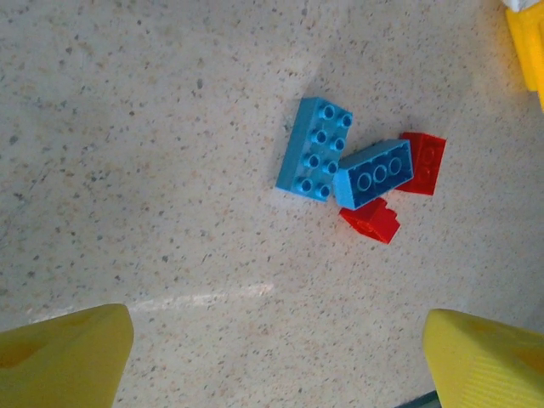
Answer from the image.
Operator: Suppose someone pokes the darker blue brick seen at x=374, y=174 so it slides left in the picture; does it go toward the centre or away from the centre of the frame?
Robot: Toward the centre.
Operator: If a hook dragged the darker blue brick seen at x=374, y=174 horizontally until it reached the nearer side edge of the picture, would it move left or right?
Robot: Right.
